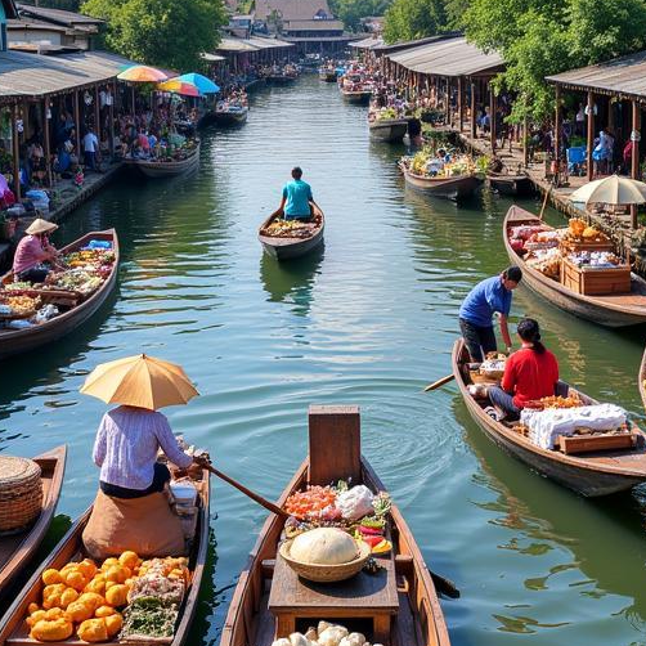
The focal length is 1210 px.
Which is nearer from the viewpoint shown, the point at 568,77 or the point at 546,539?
the point at 546,539

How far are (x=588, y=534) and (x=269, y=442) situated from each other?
4.35 meters

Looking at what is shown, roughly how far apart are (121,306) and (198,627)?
13201mm

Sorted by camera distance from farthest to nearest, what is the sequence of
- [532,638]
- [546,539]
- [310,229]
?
[310,229] → [546,539] → [532,638]

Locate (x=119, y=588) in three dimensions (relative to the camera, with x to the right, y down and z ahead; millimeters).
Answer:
(-1558, 2029, 9195)

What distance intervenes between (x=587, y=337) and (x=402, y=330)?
3.09 meters

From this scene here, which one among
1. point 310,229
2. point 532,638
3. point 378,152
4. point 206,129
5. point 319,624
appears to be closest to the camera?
point 319,624

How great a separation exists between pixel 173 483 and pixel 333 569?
2.68 meters

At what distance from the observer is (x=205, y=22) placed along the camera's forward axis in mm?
55526

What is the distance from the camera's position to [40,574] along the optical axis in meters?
9.30

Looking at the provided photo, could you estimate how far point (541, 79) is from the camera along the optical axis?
3332 centimetres

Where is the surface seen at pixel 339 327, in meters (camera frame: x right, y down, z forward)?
(0.27, 0.08, 21.01)

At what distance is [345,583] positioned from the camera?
29.4 ft

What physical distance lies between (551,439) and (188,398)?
4286 mm

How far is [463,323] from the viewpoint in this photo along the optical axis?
51.0ft

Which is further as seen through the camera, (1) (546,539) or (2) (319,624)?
(1) (546,539)

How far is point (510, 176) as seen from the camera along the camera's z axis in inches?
1367

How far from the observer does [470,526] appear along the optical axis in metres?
12.6

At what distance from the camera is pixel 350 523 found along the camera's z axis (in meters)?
10.2

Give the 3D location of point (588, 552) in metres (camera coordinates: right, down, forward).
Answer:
(2.61, 2.26, 11.96)

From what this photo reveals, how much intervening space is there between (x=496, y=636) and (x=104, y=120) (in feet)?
124

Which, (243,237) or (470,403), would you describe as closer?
(470,403)

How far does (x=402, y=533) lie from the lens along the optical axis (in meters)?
10.1
